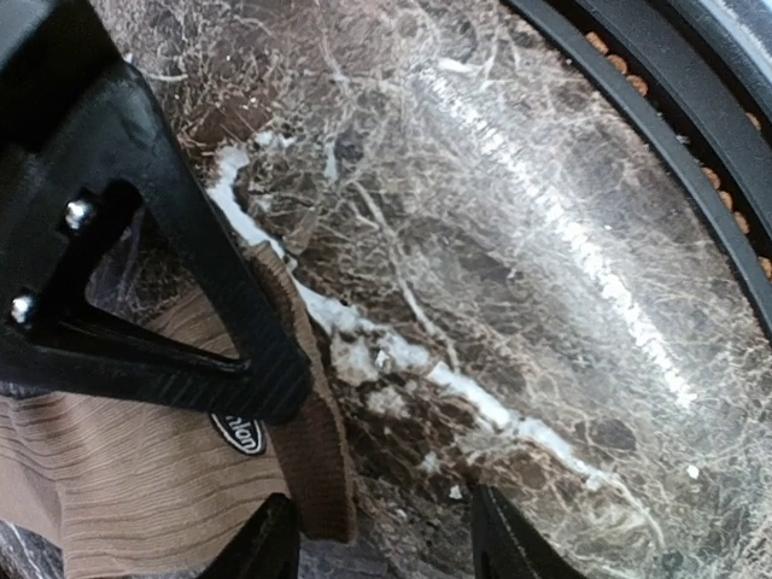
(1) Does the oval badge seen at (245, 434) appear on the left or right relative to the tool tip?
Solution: left
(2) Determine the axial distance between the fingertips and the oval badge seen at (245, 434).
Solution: 19 mm
